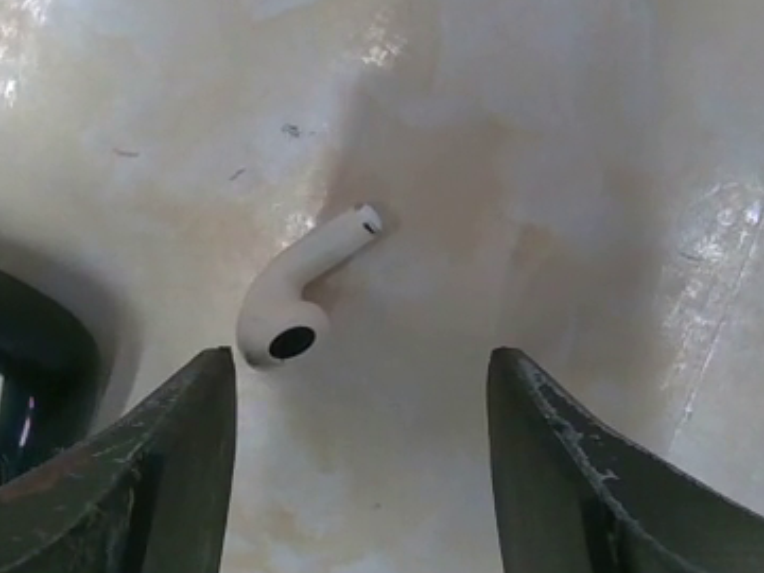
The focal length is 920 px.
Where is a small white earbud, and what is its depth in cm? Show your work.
Location: (283, 321)
Endpoints: (255, 366), (343, 212)
Apparent size = √((343 - 255)² + (366 - 212)²) = 177 px
Physical size ≈ 3.2 cm
Distance = focal length · physical size / apparent size = 920 · 3.2 / 177 = 16.6 cm
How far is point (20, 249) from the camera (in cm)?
16.3
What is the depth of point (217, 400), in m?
0.125
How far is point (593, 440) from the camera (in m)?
0.102
